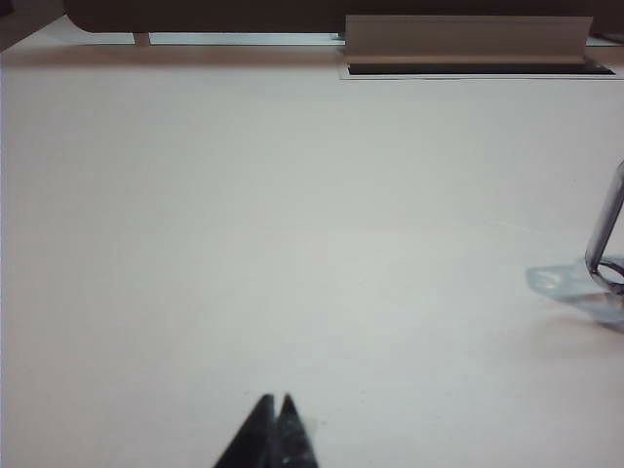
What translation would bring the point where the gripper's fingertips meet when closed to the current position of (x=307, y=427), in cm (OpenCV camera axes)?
(0.3, 5.6, 12.2)

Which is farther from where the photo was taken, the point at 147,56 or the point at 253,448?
the point at 147,56

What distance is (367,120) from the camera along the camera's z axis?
50.0 cm

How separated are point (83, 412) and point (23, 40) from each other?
2.492ft

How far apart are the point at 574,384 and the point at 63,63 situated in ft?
2.369

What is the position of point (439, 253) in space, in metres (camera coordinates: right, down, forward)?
(0.086, 0.014, 0.319)

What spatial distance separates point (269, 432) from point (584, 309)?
25.8 centimetres

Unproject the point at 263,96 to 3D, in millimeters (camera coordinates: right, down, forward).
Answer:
(-71, -175, 556)

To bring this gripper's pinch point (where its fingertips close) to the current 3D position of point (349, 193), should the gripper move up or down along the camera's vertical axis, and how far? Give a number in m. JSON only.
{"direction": "up", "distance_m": 0.074}

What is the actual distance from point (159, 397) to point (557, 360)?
0.709ft

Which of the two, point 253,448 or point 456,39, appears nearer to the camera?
point 253,448

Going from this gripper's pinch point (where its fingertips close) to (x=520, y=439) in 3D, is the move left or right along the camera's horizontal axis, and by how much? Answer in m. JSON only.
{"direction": "right", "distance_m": 0.105}

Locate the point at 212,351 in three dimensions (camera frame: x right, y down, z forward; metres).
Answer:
(-0.061, 0.066, 0.252)

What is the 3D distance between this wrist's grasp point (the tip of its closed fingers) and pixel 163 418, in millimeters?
152

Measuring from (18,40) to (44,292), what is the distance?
0.672 m

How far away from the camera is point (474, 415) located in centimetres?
22.2

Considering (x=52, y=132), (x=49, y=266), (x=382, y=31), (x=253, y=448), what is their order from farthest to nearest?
1. (x=382, y=31)
2. (x=52, y=132)
3. (x=49, y=266)
4. (x=253, y=448)

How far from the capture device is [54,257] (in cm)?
31.3

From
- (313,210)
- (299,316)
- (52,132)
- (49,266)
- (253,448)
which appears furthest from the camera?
(52,132)

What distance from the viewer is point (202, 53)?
68.9 centimetres

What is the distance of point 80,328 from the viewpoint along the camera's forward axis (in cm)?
26.4

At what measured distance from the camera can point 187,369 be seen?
242 mm

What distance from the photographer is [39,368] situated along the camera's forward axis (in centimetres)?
24.2

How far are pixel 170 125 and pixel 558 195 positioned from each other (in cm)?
39.2

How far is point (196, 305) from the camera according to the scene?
279mm

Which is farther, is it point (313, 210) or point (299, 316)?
point (313, 210)

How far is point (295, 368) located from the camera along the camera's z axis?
243 millimetres
